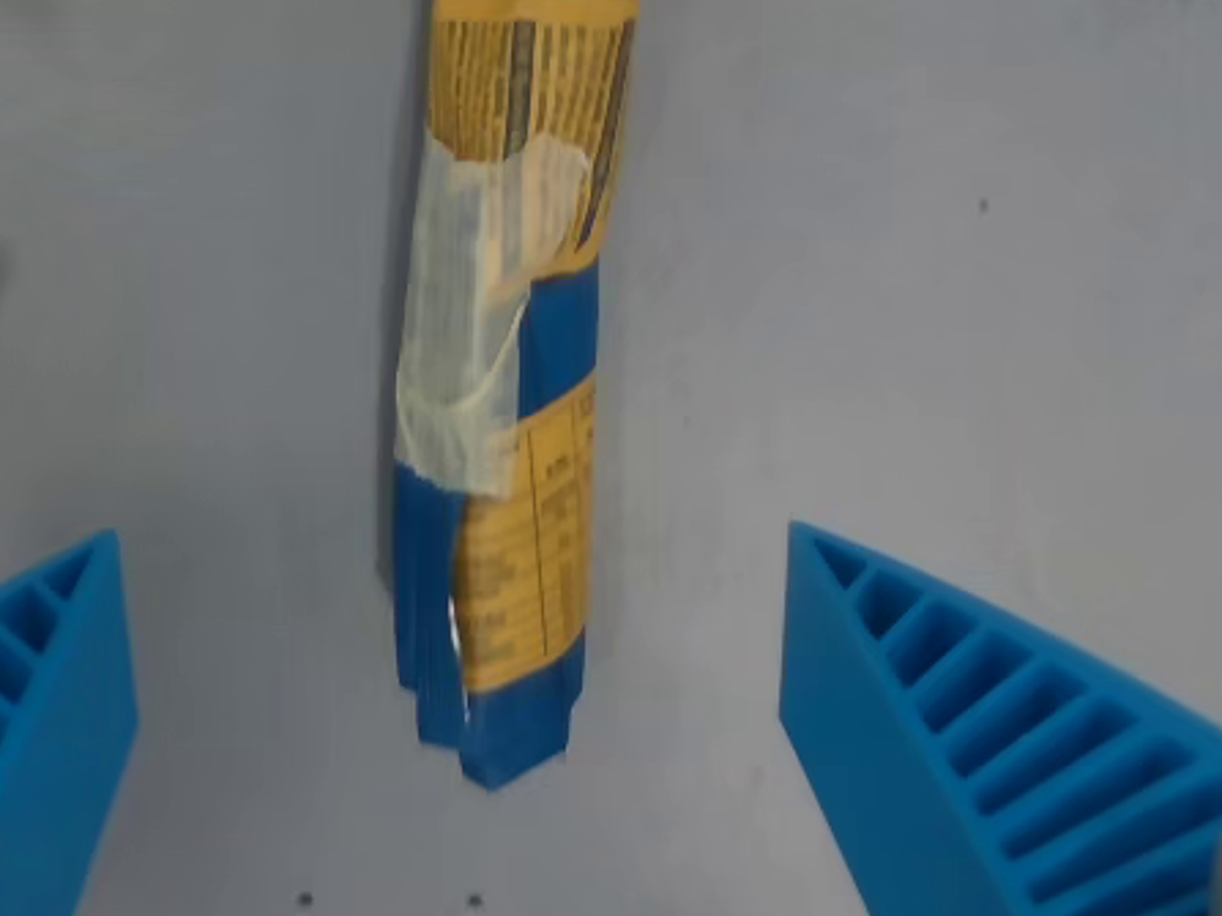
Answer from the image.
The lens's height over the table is 0.293 metres.
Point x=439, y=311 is 0.029 metres above the table.
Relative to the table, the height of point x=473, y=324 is 0.034 metres.
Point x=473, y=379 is 0.035 metres above the table.
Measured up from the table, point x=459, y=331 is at 0.032 metres.
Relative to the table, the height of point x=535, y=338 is 0.027 metres.
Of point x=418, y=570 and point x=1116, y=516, point x=418, y=570 is higher.
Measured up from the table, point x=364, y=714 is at 0.000 metres.
